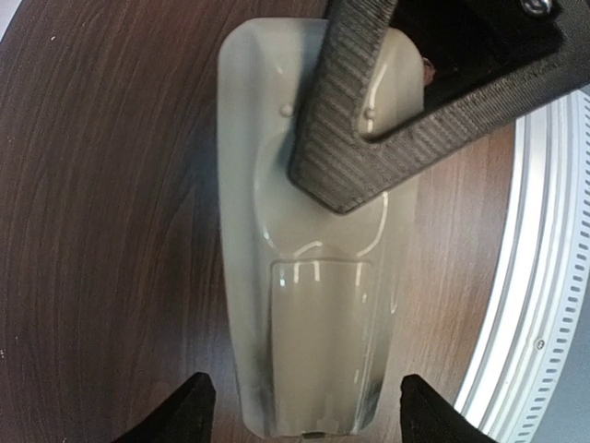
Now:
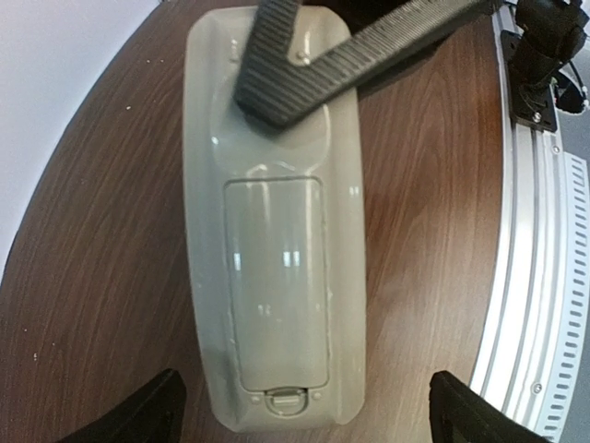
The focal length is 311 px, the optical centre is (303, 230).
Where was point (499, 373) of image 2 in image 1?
[505, 330]
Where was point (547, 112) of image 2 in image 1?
moved
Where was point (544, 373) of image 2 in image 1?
[546, 328]
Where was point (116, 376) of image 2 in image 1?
[90, 365]
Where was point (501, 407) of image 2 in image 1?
[504, 363]
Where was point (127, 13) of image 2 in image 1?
out of view
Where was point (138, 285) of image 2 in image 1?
[91, 259]
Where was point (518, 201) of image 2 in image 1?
[531, 140]
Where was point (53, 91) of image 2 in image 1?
out of view
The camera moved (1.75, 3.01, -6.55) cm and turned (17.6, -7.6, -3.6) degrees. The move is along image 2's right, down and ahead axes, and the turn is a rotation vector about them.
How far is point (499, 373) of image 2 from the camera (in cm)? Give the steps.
Match in image 1: (505, 330)
Lens distortion: too large to triangulate
Estimated depth ≈ 23.3 cm
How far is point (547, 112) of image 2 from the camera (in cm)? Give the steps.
Match in image 1: it moved, so can't triangulate
Estimated depth ≈ 29.7 cm
